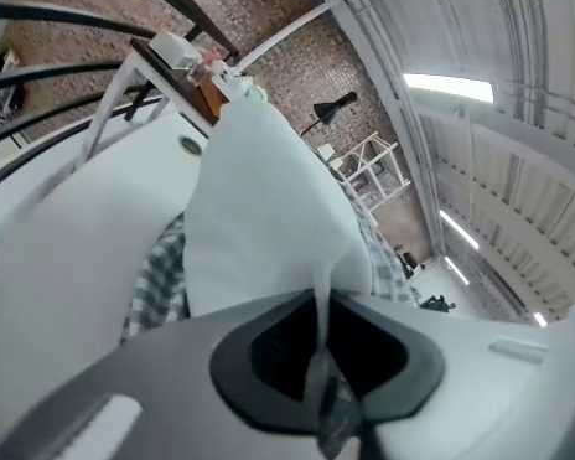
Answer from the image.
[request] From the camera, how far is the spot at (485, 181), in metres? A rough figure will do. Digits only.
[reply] 2.0
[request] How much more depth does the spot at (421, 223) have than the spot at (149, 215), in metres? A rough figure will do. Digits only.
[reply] 4.5
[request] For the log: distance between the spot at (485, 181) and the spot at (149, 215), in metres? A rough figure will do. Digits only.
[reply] 4.0
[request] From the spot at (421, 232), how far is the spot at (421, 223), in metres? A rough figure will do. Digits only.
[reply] 0.4
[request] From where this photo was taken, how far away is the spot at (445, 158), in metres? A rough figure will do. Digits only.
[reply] 2.7
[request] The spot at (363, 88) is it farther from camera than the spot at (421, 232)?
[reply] No
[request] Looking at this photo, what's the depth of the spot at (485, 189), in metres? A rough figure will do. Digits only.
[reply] 2.1
